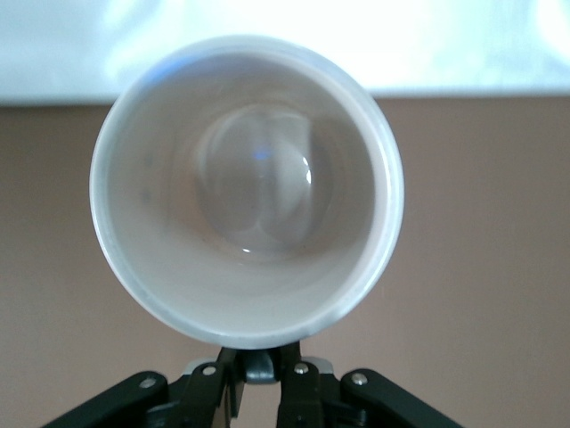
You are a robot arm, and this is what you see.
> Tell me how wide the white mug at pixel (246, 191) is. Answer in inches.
Looks like 4.0 in.
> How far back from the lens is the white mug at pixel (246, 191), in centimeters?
Close to 19.2 cm.
